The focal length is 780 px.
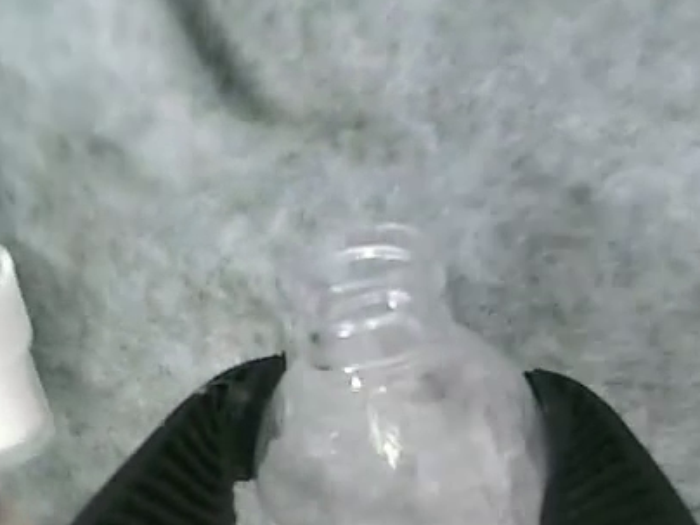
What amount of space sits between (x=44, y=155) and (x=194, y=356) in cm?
4.8

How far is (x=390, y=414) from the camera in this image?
12.0cm

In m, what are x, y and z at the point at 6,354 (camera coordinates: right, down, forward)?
(-0.064, 0.017, 0.155)

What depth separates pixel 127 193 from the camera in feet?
0.48

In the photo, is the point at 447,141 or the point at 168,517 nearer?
the point at 168,517

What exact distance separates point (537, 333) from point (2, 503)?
136 mm

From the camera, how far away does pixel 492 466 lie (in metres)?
0.12

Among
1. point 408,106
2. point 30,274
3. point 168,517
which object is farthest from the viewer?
point 30,274

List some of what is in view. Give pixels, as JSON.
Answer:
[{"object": "uncapped bottle", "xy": [371, 295]}]

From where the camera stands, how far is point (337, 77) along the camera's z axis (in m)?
0.13

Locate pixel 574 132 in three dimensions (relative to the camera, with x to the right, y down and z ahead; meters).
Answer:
(0.036, -0.021, 0.124)

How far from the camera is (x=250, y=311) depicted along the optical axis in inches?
6.08

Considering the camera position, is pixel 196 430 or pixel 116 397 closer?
pixel 196 430

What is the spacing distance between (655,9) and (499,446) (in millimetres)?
69

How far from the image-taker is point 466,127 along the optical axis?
127 mm

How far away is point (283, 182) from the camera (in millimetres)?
139

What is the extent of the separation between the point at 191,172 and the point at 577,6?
71mm

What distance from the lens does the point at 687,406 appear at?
146 millimetres
